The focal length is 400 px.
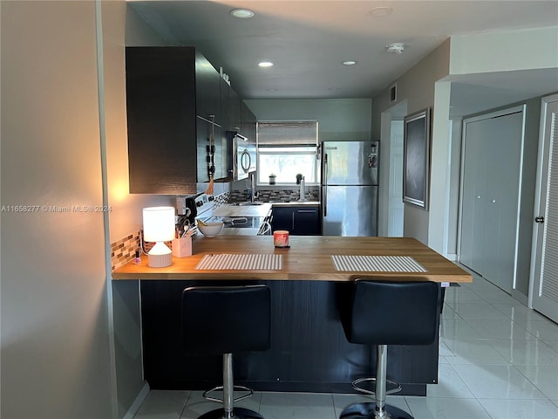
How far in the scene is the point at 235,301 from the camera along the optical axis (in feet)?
6.15

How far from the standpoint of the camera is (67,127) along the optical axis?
5.48 ft

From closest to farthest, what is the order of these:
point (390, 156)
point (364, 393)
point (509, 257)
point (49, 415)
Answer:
point (49, 415)
point (364, 393)
point (509, 257)
point (390, 156)

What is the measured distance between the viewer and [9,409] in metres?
1.35

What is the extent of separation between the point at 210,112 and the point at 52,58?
113cm

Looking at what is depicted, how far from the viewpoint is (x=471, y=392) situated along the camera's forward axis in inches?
100

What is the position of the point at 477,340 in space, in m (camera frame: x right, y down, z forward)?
(1.63, 1.07, 3.29)

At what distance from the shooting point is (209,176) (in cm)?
259

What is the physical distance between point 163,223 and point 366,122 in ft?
14.7

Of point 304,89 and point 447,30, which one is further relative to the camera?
point 304,89

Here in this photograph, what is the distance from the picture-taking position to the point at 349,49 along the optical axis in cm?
330

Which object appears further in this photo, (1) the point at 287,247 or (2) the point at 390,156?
(2) the point at 390,156

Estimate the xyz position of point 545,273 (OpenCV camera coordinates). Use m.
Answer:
(2.50, 0.60, 3.77)

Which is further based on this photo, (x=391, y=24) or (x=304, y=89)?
(x=304, y=89)

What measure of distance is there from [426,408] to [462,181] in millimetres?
3913

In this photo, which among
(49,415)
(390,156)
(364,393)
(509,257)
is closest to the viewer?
(49,415)

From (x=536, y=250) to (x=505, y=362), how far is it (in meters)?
1.46

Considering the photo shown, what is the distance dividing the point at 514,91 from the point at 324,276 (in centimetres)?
289

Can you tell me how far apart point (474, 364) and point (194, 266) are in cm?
216

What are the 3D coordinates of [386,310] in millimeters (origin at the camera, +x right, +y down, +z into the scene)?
(522, 488, 1941)

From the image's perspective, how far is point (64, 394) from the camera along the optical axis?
5.50 ft

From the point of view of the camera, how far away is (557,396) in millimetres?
2504

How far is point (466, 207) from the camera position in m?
5.51
